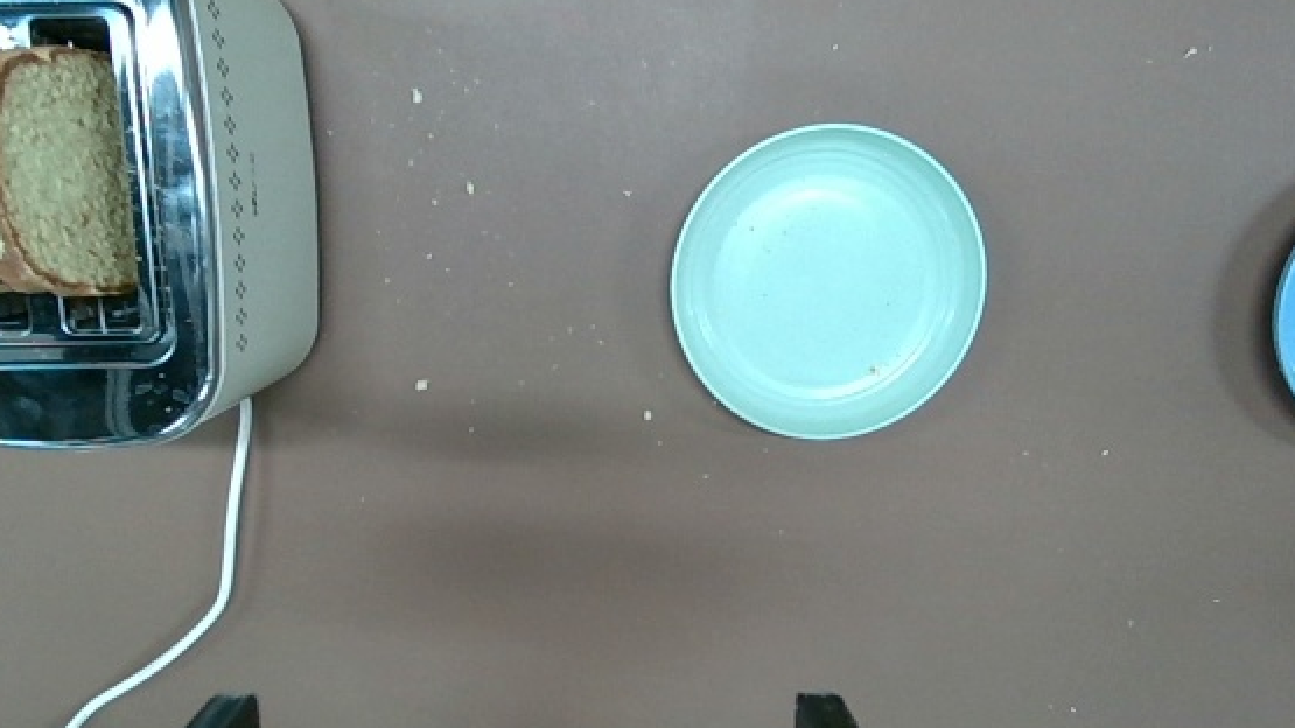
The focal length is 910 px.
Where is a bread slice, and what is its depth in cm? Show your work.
Position in the image: (33, 115)
Edge pixels: (25, 49), (56, 292)
Span in the image = sqrt((56 - 25)^2 + (292 - 49)^2) = 245 px
True span ≈ 10.0 cm
Distance = focal length * true span / span in the image = 910 * 10.0 / 245 = 37.1 cm
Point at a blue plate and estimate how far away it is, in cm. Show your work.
Position in the image: (827, 285)
Edge pixels: (829, 124), (829, 437)
Span in the image = 437 - 124 = 313 px
True span ≈ 19.8 cm
Distance = focal length * true span / span in the image = 910 * 19.8 / 313 = 57.6 cm
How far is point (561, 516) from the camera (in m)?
0.62
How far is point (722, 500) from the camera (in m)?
0.61
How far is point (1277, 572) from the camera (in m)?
0.62
